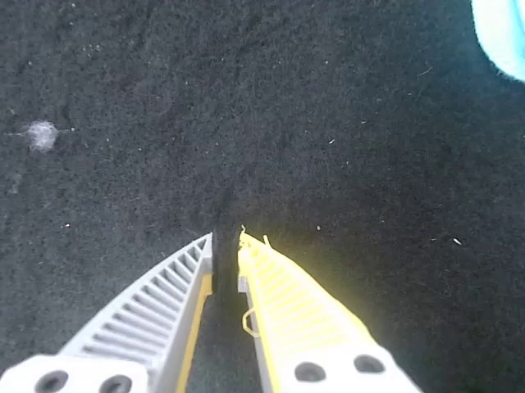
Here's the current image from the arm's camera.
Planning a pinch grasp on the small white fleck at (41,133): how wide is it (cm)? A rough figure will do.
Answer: around 1 cm
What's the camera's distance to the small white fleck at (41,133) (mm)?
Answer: around 141 mm
